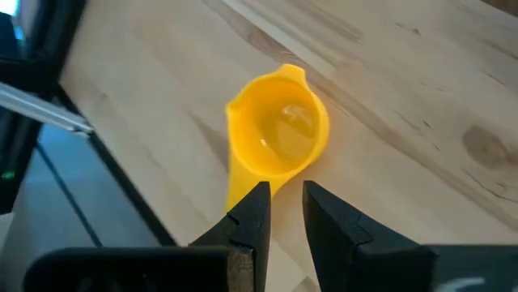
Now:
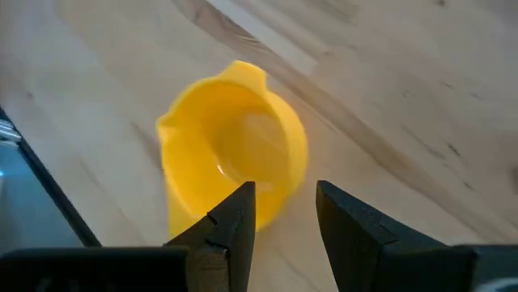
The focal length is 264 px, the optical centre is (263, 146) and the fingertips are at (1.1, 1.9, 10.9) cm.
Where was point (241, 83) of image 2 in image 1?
[289, 77]
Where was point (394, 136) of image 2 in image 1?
[389, 117]
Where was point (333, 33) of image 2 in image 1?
[348, 50]
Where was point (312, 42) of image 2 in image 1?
[333, 56]
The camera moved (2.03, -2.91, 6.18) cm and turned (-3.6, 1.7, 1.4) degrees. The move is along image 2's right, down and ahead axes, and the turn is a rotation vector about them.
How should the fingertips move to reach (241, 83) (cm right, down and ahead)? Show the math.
Same point in image 1: (289, 77)
Lens distortion: small
With the camera's turn undone = (289, 77) rotated by (3.6, -1.7, -1.4) degrees = (280, 59)
Parallax in x = 280 − 241 = 39 px
Pixels from centre = 280 − 263 = 17 px
Depth = (focal length × move right − pixels from centre × move ahead) / parallax = (264 × 2.03 − 17 × 6.18) / 39 = (535.92 − 105.06) / 39 = 430.86 / 39 = 11.0 cm
Right of the camera = (x − centre x) × depth / focal length = (241 − 263) × 11.0 / 264 = -0.9 cm
Down from the camera = (y − centre y) × depth / focal length = (83 − 146) × 11.0 / 264 = -2.6 cm
From the fingertips = (right, down, depth) − fingertips = (-0.9, -2.6, 11.0) − (1.1, 1.9, 10.9) = (-2.0, -4.5, 0.1) cm
Would closing now pinch that exact spot? no
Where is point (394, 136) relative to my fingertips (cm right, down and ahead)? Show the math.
Same point in image 1: (389, 117)
Lens distortion: small
With the camera's turn undone = (389, 117) rotated by (3.6, -1.7, -1.4) degrees = (380, 98)
Parallax in y = 98 − 136 = -38 px
Pixels from centre = 98 − 146 = -48 px
Depth = (focal length × move down − pixels from centre × move ahead) / parallax = (264 × (-2.91) − (-48) × 6.18) / (-38) = (-768.24 − (-296.64)) / (-38) = -471.6 / (-38) = 12.4 cm
Right of the camera = (x − centre x) × depth / focal length = (394 − 263) × 12.4 / 264 = 6.2 cm
Down from the camera = (y − centre y) × depth / focal length = (136 − 146) × 12.4 / 264 = -0.5 cm
From the fingertips = (right, down, depth) − fingertips = (6.2, -0.5, 12.4) − (1.1, 1.9, 10.9) = (5.1, -2.4, 1.5) cm
Would closing now pinch that exact spot? no
